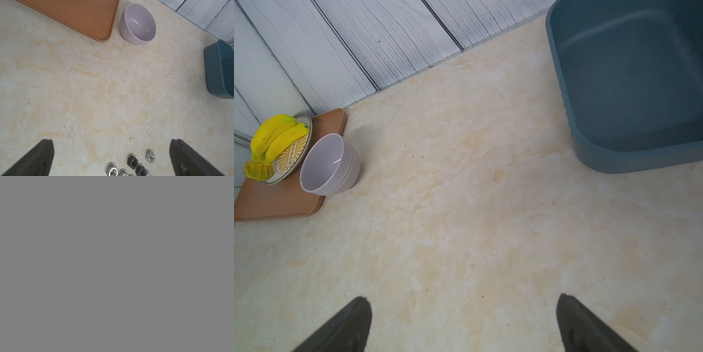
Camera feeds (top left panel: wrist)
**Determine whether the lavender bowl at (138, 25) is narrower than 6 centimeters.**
no

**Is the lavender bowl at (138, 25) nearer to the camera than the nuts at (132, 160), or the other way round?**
The nuts is closer.

